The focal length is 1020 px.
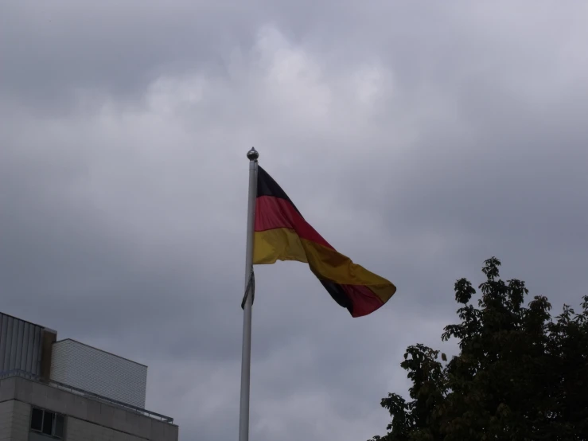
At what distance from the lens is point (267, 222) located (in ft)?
72.2

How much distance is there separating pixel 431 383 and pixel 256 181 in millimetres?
10479

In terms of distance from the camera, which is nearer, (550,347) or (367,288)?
(367,288)

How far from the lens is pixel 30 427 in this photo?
180ft

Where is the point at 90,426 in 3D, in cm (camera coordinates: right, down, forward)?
(-1180, 1191, 5894)

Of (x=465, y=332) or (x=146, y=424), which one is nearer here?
(x=465, y=332)

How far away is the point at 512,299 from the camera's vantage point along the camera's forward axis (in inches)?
1229

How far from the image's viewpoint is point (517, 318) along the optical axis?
3073 centimetres

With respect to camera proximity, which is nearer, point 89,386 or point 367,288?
point 367,288

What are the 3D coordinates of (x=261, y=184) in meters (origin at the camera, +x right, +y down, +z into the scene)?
(-0.72, -0.80, 22.56)

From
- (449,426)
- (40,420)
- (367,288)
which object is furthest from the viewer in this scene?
(40,420)

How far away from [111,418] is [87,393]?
214 centimetres

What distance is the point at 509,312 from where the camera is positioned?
30.9 metres

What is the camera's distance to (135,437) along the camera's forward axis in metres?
61.8

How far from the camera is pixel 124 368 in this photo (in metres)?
66.6

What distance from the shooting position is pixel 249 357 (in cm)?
2031

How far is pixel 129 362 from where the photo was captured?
220ft

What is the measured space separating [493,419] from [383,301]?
23.3ft

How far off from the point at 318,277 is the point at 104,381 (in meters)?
44.6

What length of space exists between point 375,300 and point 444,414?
7.42 metres

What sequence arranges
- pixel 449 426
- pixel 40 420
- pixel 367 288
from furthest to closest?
pixel 40 420 → pixel 449 426 → pixel 367 288

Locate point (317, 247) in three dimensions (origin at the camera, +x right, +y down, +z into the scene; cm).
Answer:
(53, 61, 2245)

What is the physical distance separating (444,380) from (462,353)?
3.59ft
